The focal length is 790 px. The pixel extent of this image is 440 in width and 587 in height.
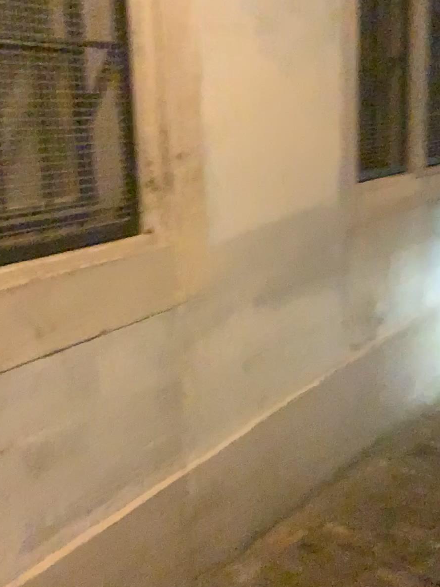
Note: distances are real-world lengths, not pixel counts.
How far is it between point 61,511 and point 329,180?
1613 mm

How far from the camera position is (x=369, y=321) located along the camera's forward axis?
3.31 metres

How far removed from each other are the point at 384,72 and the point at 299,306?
135cm

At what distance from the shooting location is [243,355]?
2.39 m

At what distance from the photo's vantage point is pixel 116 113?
6.19ft

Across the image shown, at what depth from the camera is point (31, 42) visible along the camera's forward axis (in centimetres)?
164

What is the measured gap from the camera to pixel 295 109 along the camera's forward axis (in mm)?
2560

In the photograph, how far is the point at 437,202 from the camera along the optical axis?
4104 mm

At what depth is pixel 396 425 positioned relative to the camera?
11.9 feet

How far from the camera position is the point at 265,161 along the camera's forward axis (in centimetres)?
241

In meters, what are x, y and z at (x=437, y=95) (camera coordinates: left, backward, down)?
(-1.14, -4.18, -1.05)

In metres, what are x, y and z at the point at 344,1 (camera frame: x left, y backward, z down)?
(-0.44, -2.83, -1.05)

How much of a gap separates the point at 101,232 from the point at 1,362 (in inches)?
18.5

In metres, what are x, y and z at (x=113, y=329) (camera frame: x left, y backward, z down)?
(0.24, -1.82, 0.08)

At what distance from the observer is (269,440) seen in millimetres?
2570

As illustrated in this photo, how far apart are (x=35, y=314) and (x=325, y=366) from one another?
1553 mm
